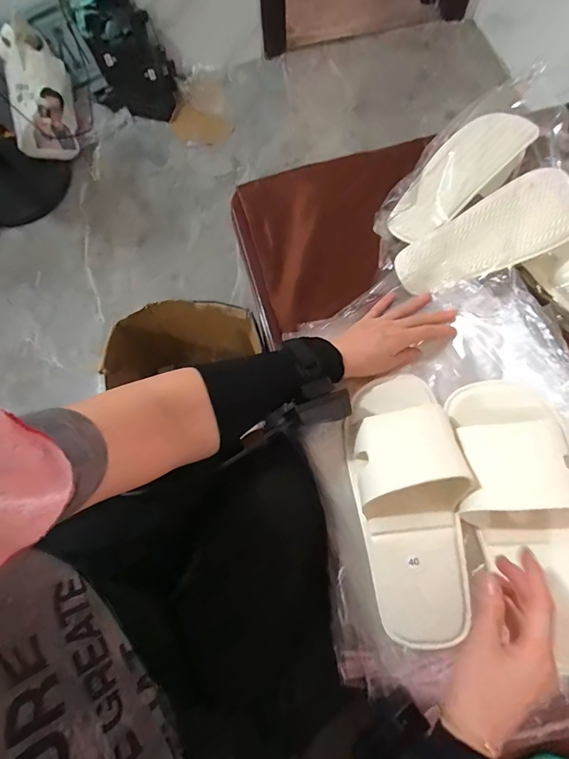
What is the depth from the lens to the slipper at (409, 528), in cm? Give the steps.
Opposite edges: (391, 376), (449, 647)
Real span across the line of sight ≈ 29.1 cm
Apparent span = sqrt((449 - 391)^2 + (647 - 376)^2) = 277 px
Focal length ≈ 390 px
Depth = focal length * real span / apparent span = 390 * 29.1 / 277 = 41.0 cm
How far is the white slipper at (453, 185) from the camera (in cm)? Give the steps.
Opposite edges: (396, 239), (520, 116)
Real span across the line of sight ≈ 23.4 cm
Apparent span = sqrt((520 - 396)^2 + (239 - 116)^2) = 175 px
Depth = focal length * real span / apparent span = 390 * 23.4 / 175 = 52.1 cm
